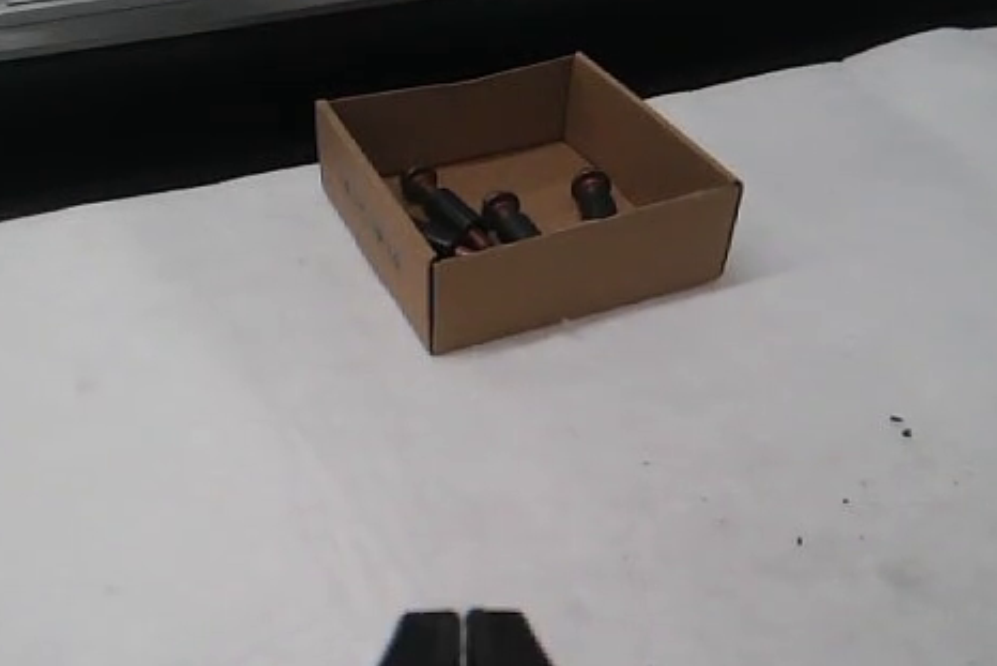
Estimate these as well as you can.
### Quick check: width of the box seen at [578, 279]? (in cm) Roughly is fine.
Approx. 17 centimeters

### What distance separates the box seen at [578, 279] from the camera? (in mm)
Approx. 457 millimeters

